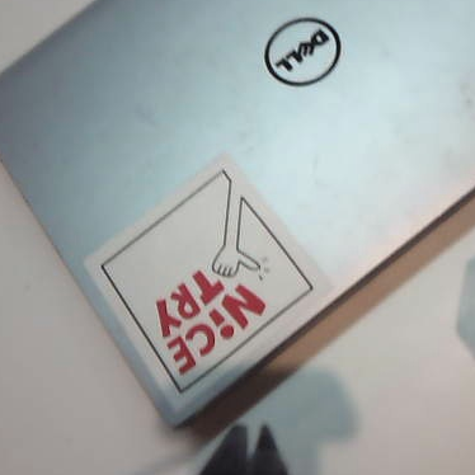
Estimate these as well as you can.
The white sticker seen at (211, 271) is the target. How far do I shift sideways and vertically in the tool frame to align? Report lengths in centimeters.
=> left 3.8 centimeters; down 7.6 centimeters
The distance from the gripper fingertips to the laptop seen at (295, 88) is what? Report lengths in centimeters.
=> 22.4 centimeters
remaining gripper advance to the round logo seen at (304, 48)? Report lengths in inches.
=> 9.4 inches
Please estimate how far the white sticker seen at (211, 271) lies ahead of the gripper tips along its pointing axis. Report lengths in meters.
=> 0.162 meters
